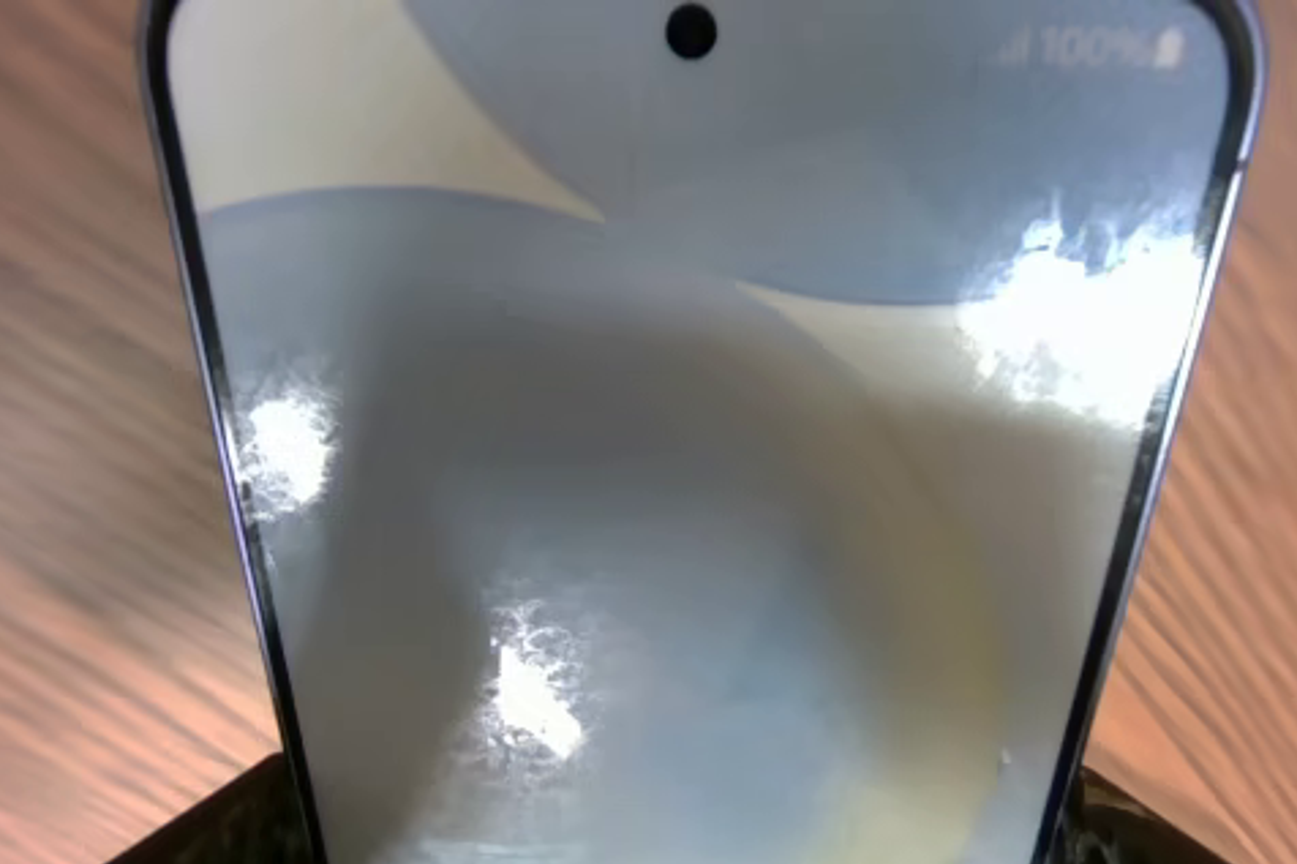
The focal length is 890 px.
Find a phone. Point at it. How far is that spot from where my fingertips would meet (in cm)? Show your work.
Where the fingertips would meet: pixel (685, 805), depth: about 9.5 cm
Phone: pixel (696, 290), depth: about 6.5 cm
Ahead = object depth - fingertip depth = 6.5 - 9.5 = -3.0 cm
Right of the fingertips: about 0.1 cm
Down from the fingertips: about -4.9 cm
Total distance = sqrt(ahead^2 + right^2 + down^2) = sqrt((-3.0)^2 + 0.1^2 + (-4.9)^2) = 5.7 cm
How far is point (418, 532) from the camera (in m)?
0.073
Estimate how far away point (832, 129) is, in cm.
6.0
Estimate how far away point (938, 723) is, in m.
0.078
